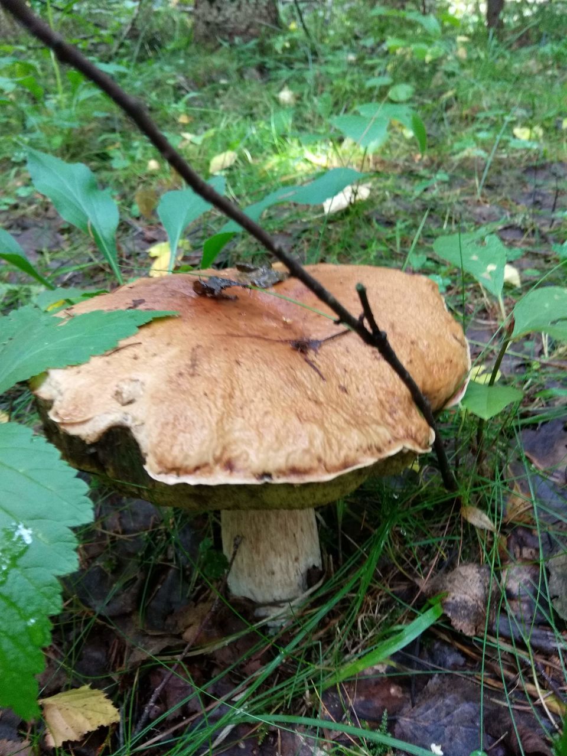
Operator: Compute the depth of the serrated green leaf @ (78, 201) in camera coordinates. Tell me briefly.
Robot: 0.407 metres.
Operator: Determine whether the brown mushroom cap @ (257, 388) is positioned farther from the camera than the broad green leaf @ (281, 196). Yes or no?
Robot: no
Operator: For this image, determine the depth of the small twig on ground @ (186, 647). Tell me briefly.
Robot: About 0.319 metres from the camera.
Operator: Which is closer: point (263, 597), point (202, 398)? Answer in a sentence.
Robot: Point (202, 398) is nearer.
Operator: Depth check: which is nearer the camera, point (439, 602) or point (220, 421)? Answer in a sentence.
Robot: I'd say point (220, 421).
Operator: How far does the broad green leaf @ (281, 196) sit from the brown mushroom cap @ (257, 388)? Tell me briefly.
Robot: About 0.163 metres apart.
